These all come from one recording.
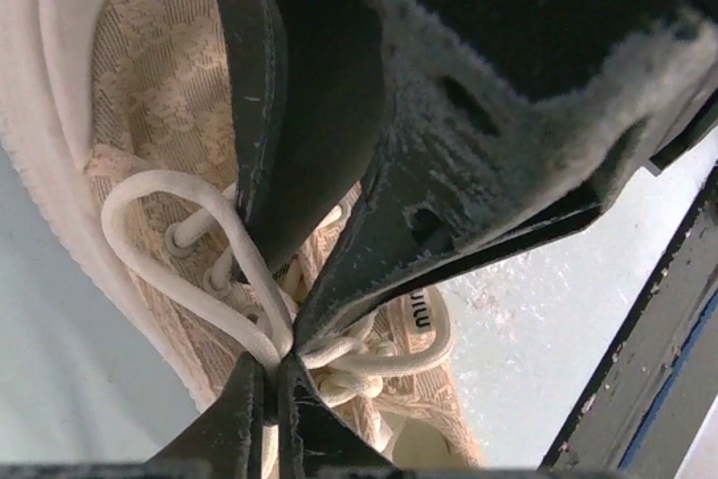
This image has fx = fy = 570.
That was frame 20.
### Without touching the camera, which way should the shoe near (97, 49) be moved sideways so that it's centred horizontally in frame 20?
Right.

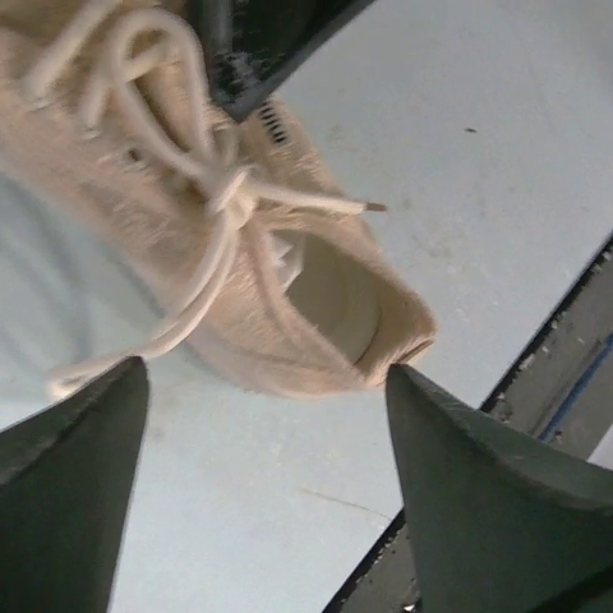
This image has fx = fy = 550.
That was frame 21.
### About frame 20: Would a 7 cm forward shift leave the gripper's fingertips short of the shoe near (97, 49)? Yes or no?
No.

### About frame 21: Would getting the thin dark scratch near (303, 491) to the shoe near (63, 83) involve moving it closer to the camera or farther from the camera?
Closer.

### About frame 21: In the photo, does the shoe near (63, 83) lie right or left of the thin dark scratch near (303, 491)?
Left.

